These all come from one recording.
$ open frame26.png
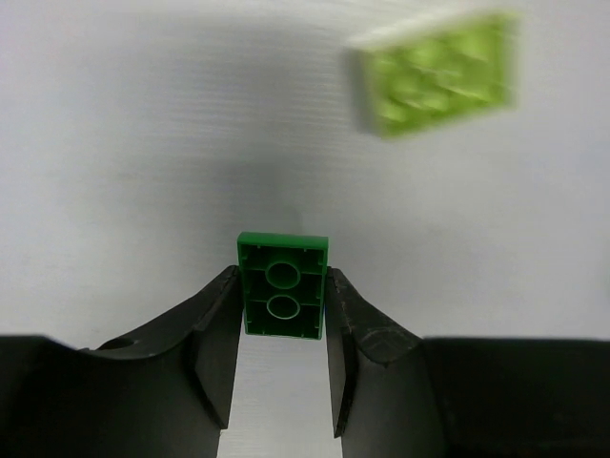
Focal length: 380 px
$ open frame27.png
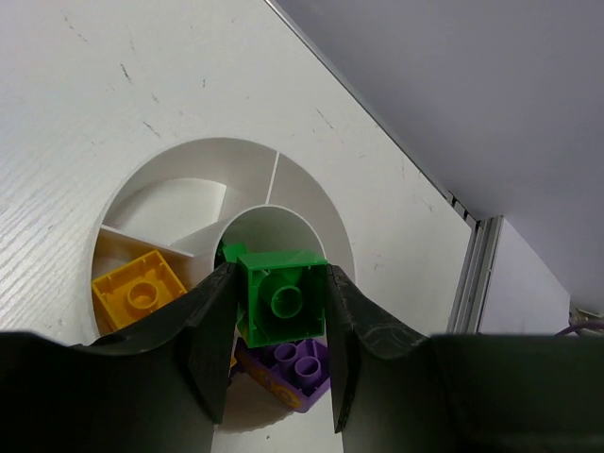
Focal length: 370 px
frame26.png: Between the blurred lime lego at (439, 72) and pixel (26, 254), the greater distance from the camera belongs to pixel (26, 254).
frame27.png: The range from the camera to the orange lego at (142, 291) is 16.1 cm.
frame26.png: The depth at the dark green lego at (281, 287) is 13.7 cm.
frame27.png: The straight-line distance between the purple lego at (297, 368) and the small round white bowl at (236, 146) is 12.2 cm.
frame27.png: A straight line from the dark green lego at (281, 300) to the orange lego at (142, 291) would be 6.5 cm long.
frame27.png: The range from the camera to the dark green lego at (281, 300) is 14.0 cm.
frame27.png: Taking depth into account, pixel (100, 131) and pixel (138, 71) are 5.8 cm apart.
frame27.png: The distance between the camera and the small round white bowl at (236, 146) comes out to 20.5 cm.
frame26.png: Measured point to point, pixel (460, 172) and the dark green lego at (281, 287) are 10.1 cm apart.
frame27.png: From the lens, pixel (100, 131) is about 25.0 cm away.
